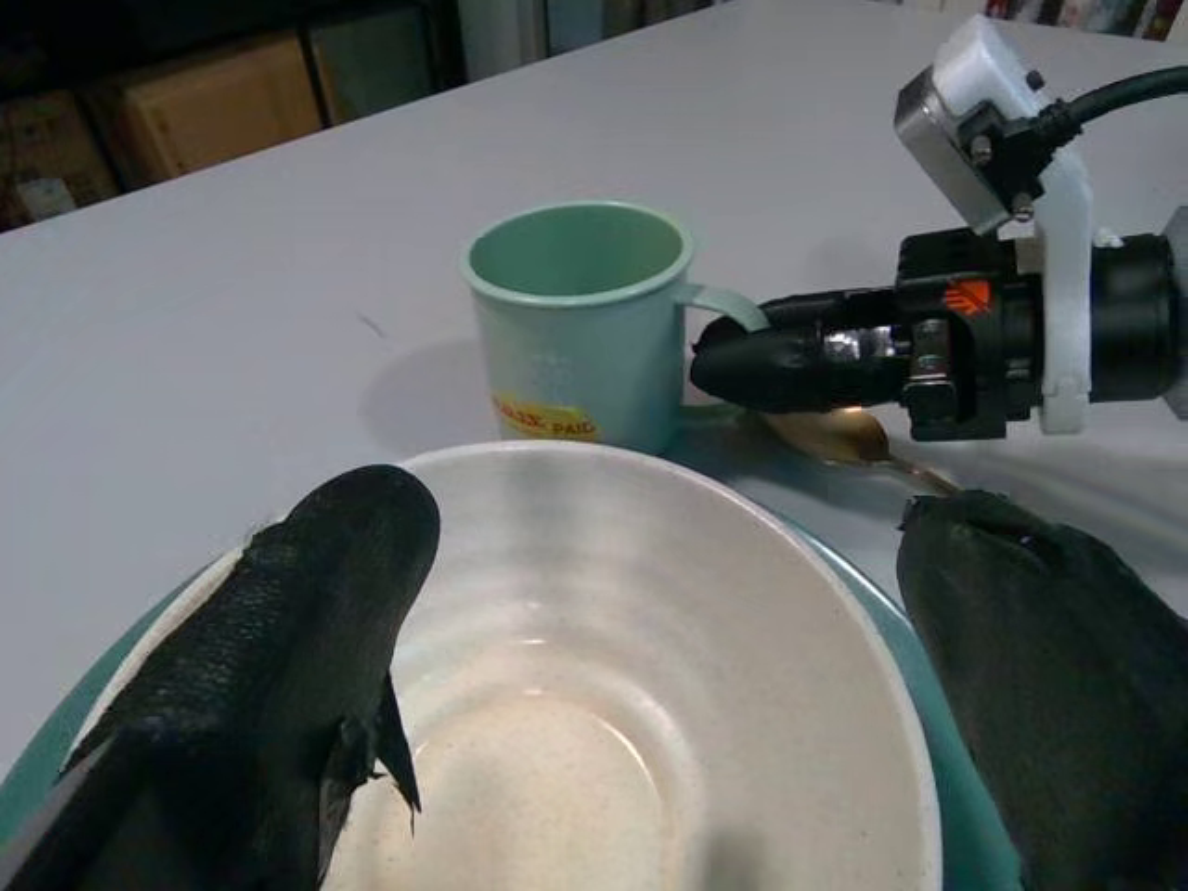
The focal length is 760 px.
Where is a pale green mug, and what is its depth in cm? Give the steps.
Location: (583, 361)
Opposite edges: (484, 355), (745, 297)
Span in pixels = √((745 − 484)² + (355 − 297)²) = 267 px
Real span ≈ 8.9 cm
Distance = focal length × real span / span in pixels = 760 × 8.9 / 267 = 25.3 cm
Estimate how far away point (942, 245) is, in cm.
23.2
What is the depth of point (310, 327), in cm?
35.3
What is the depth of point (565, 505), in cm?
19.9
